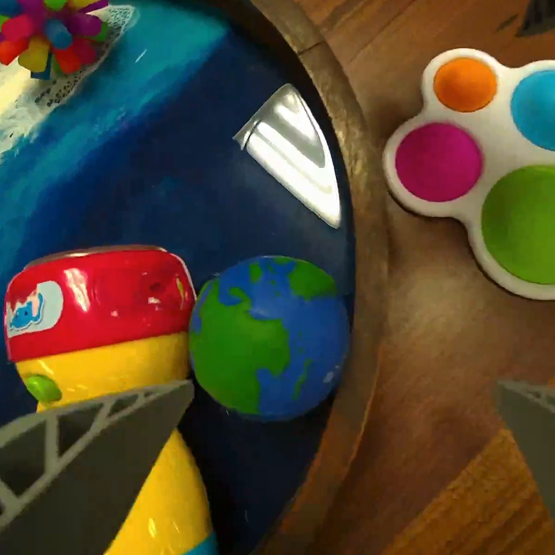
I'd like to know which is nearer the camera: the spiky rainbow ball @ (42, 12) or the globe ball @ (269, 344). The globe ball
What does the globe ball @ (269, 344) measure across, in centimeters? 5.9cm
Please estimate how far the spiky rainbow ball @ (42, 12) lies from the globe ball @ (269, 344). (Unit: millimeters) 223mm
